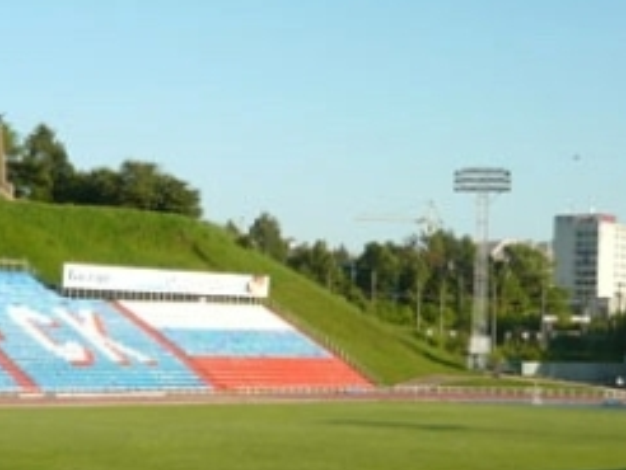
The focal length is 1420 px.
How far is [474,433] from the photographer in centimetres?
5418

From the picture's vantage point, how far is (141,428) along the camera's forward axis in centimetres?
4924

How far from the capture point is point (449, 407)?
72.6 m

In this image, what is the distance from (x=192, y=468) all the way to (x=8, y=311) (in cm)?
3861

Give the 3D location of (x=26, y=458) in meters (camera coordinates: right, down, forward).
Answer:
(-7.51, 5.88, 37.01)

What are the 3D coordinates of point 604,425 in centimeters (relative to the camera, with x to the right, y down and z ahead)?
(1283, 842, 6255)

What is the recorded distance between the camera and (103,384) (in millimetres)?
68642

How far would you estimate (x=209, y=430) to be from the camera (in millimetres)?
49645

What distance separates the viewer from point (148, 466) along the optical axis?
36490mm

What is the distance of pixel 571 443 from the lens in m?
50.7

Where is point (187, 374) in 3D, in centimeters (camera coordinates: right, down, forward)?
(-660, 734, 7407)

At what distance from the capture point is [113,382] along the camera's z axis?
227 ft

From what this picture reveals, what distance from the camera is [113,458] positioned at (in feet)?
125

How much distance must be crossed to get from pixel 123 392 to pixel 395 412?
1340cm

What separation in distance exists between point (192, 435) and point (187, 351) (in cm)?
3067

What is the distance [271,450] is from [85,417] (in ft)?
42.6

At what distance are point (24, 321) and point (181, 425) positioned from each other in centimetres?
2342
